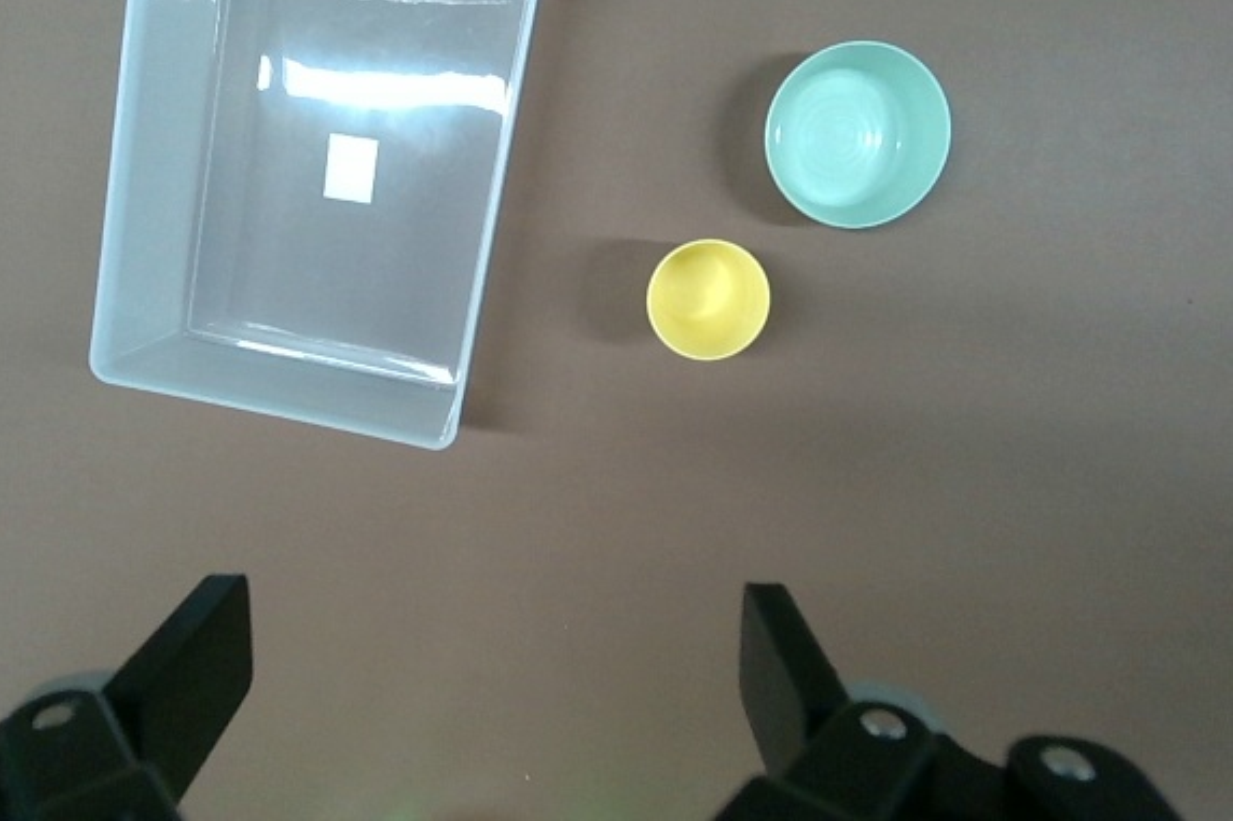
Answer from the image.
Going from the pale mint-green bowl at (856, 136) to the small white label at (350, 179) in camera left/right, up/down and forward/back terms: 0.360 m left, 0.027 m down and 0.021 m forward.
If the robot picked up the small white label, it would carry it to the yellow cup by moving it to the right in the frame.
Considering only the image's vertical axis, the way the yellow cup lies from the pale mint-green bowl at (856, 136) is down.
